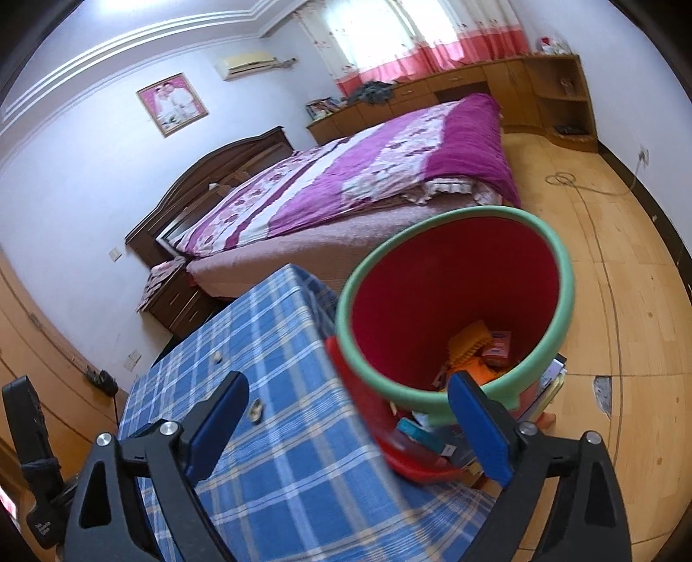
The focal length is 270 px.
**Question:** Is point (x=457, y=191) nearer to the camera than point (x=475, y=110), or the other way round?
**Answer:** That would be point (x=457, y=191).

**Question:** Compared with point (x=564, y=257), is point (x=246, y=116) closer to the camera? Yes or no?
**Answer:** No.

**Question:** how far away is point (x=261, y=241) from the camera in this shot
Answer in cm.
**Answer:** That's 111.0 cm.

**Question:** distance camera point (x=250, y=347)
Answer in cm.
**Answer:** Somewhere near 38.6 cm.

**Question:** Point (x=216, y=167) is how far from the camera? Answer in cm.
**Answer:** 205.6 cm.

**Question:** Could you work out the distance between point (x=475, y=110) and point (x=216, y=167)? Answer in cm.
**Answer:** Around 219.2 cm.

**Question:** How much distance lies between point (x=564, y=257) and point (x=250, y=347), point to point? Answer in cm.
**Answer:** ~41.5 cm

